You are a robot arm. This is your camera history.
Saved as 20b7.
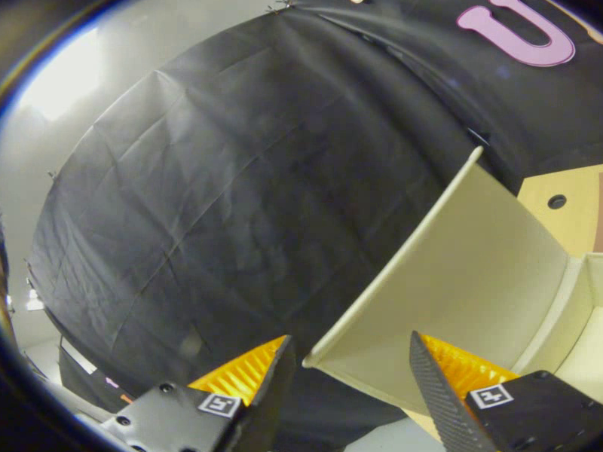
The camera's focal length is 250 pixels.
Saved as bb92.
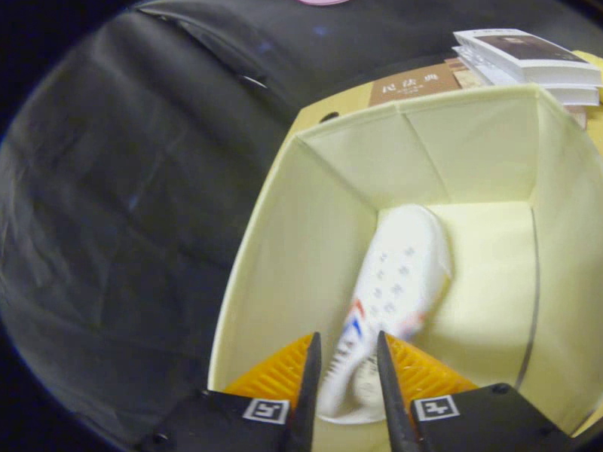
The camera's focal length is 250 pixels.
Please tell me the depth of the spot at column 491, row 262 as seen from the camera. Around 17.4 cm.
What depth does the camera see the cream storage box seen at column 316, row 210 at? Around 22.8 cm.
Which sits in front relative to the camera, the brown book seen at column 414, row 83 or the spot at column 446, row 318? The spot at column 446, row 318.
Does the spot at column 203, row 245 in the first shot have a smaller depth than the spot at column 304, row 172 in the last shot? Nope.
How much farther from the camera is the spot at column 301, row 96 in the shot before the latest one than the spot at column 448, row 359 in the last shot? 50.9 cm.
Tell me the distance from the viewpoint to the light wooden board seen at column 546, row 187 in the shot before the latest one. Around 43.9 cm.
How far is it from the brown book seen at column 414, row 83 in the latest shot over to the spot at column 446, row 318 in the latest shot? Around 44.6 cm.
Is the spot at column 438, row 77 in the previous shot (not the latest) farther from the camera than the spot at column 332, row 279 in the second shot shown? Yep.
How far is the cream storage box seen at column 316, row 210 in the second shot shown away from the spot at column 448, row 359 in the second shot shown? Around 20.8 cm.
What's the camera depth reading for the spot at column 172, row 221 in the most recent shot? Around 61.1 cm.
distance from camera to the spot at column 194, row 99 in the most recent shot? Around 62.6 cm.
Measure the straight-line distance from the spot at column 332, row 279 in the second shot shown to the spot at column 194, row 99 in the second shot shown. Around 75.4 cm.
